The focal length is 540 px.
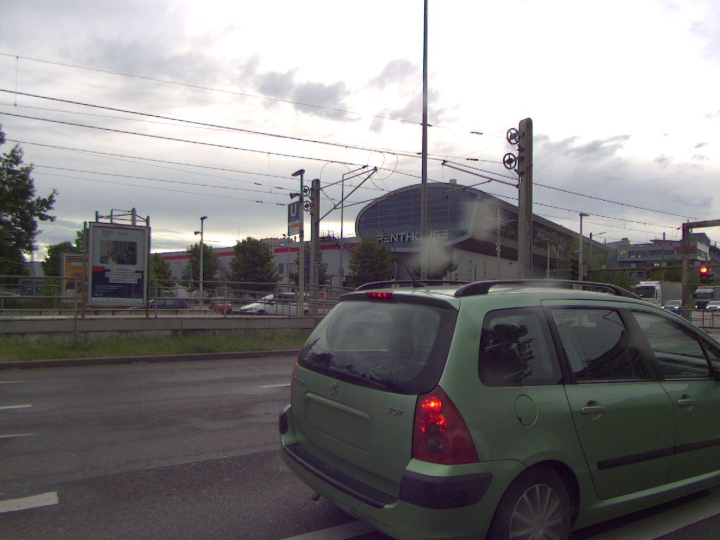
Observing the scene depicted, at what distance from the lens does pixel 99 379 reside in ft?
25.3

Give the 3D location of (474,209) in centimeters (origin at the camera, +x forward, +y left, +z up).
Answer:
(7667, -1604, 804)

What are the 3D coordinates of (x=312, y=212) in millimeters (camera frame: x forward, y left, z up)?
(29105, 2621, 3004)

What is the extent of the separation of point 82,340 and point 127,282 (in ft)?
6.29

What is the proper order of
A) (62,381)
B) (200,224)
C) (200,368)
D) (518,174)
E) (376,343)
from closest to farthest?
1. (376,343)
2. (62,381)
3. (200,368)
4. (518,174)
5. (200,224)

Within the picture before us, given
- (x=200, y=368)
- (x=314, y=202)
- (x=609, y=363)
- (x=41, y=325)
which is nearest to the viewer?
(x=609, y=363)

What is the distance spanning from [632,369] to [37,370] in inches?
343

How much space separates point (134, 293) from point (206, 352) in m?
3.04

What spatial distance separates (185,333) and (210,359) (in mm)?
3383

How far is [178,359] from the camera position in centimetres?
1011

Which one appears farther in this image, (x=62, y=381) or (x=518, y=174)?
(x=518, y=174)

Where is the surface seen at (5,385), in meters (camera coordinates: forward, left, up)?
(7.13, 4.91, -1.54)

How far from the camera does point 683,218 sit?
94.8 feet

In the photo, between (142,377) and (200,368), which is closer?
(142,377)

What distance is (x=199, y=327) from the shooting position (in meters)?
13.3

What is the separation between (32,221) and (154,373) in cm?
3013

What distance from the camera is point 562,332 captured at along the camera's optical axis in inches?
137

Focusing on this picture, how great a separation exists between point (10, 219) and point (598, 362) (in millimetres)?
35182

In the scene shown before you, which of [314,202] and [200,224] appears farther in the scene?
[314,202]

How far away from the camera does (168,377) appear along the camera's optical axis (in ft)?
26.3

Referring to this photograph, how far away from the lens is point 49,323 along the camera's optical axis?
11.5m

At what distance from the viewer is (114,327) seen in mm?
12228

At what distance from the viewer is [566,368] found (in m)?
3.33
